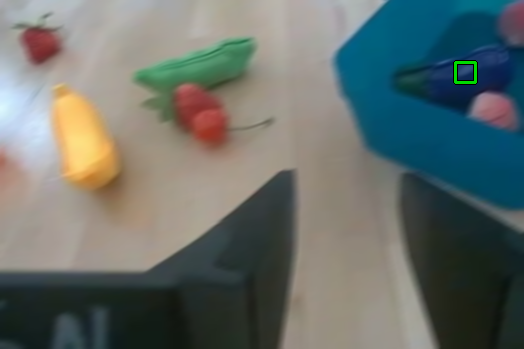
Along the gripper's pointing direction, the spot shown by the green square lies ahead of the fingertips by 15.9 centimeters.
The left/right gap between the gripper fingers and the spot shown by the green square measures 8.9 centimeters right.
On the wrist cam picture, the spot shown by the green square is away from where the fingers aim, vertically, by 0.1 centimeters up.
